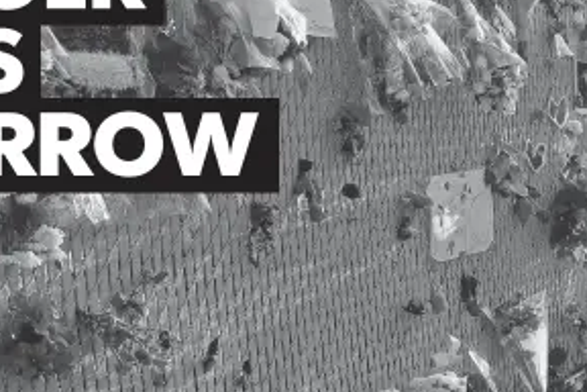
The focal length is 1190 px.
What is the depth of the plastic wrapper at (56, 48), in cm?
343.9
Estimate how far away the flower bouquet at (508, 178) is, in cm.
573.4
